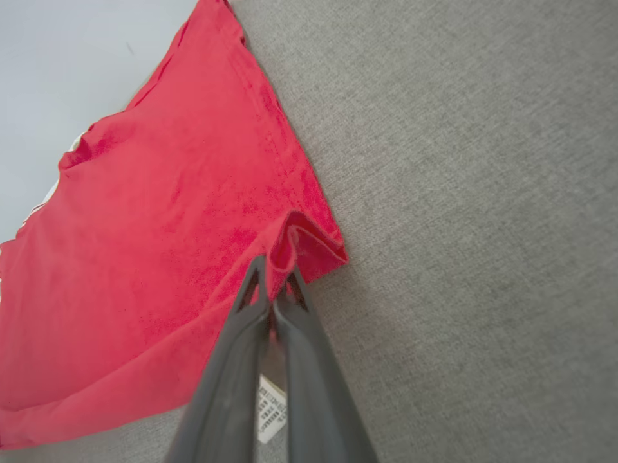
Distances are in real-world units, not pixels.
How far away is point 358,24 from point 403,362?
6.67 inches

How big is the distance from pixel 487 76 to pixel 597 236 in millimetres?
72

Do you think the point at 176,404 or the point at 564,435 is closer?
the point at 564,435

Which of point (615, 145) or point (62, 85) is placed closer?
point (615, 145)

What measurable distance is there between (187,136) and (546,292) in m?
0.213

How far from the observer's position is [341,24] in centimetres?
18.3

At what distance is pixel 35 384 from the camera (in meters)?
0.217

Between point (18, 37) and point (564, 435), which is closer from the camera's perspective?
point (564, 435)

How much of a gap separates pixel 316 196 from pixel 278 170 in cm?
3.1

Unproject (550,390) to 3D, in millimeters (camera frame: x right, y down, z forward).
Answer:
(71, 47, 93)

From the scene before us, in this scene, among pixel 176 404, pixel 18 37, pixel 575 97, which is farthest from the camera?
pixel 18 37

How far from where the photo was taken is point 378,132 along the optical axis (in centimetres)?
14.5

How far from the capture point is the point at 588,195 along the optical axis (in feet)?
0.337

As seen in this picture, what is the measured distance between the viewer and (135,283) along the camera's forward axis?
19.2 centimetres

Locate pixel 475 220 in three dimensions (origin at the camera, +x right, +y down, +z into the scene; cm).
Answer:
(5.8, -0.4, 11.5)

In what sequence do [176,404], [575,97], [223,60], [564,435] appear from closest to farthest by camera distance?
[564,435] < [575,97] < [176,404] < [223,60]

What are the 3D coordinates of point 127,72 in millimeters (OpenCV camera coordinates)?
(-298, -263, 509)

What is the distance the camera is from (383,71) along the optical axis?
6.14 inches

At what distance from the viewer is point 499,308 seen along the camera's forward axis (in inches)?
4.12

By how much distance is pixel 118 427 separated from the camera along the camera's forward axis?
0.168m

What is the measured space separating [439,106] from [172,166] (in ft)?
0.543

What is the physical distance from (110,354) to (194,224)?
100mm

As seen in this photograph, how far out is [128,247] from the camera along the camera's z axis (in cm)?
20.9
